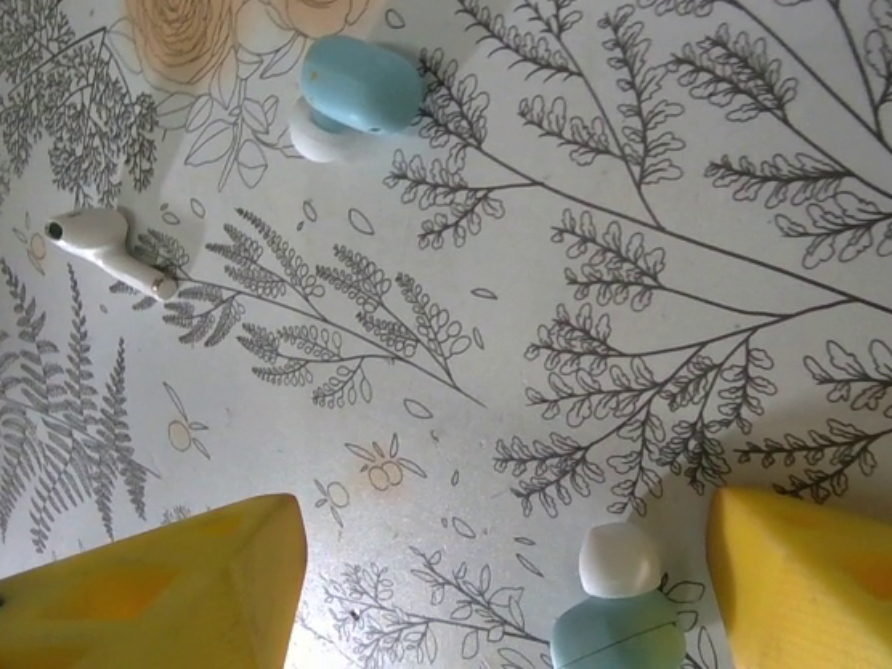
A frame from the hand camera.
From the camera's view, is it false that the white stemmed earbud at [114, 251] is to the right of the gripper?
yes
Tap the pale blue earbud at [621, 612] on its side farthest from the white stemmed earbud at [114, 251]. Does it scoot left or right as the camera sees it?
left
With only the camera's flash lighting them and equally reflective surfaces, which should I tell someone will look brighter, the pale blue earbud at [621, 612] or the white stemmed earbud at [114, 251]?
the pale blue earbud
